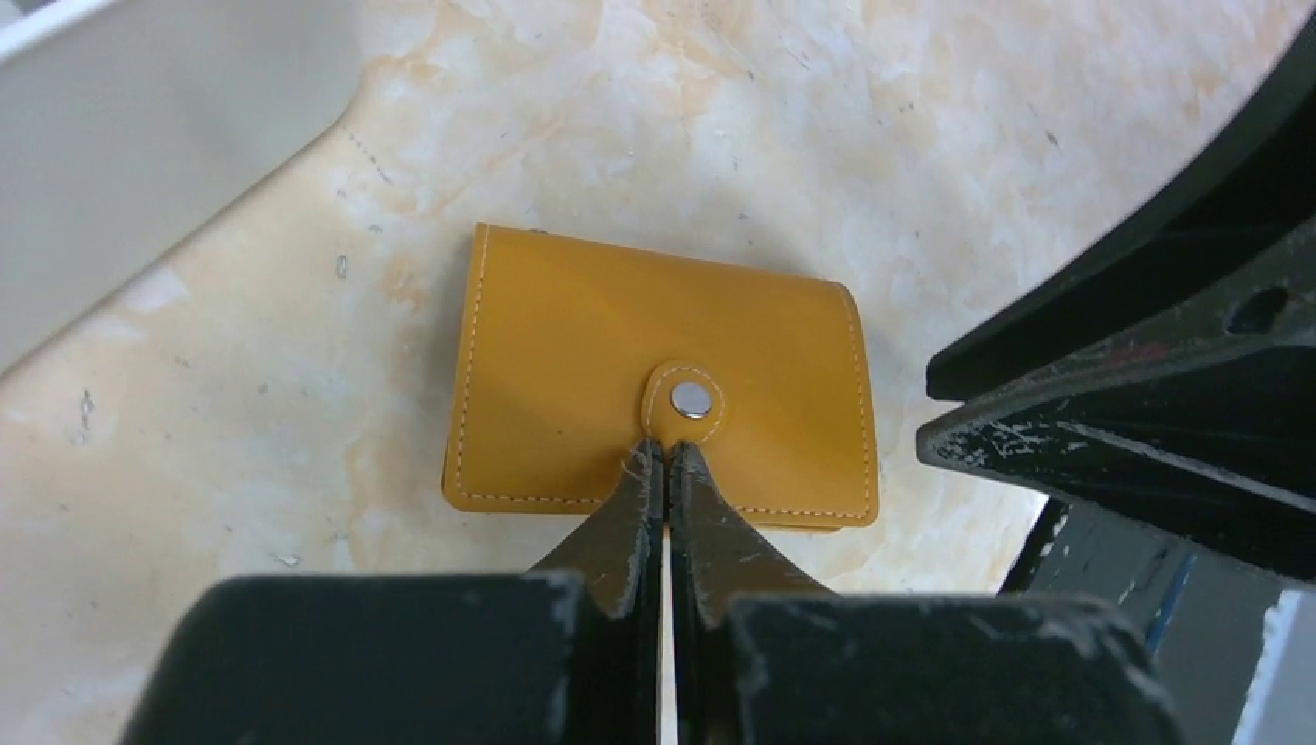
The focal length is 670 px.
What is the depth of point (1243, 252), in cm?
13.3
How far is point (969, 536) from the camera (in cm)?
23.3
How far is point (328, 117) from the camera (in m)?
0.16
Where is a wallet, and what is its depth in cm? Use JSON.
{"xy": [632, 345], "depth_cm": 16.1}
